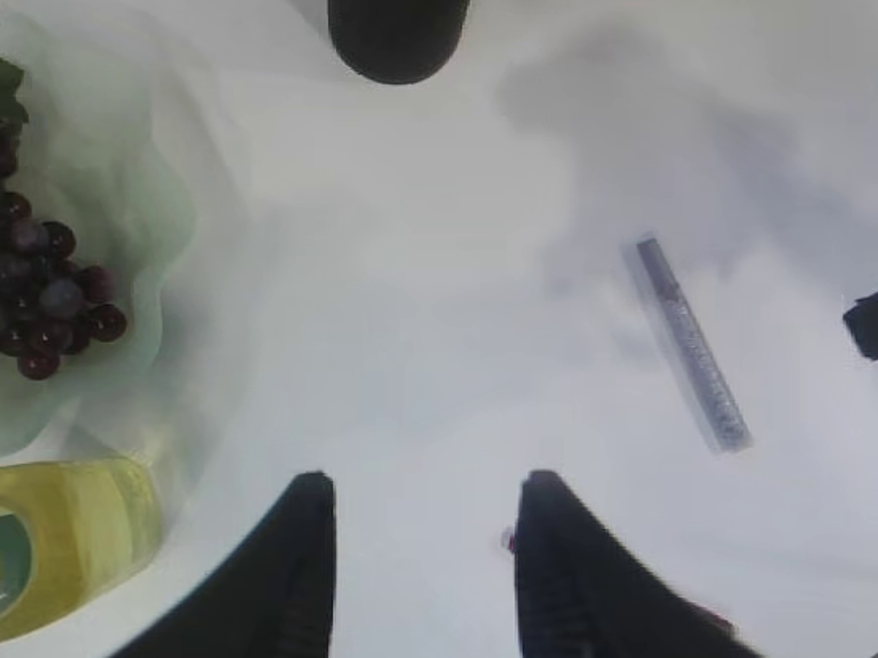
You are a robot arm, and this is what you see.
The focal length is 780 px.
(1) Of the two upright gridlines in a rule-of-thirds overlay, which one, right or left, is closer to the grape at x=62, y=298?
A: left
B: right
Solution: A
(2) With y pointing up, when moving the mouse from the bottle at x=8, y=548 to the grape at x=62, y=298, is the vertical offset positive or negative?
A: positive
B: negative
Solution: A
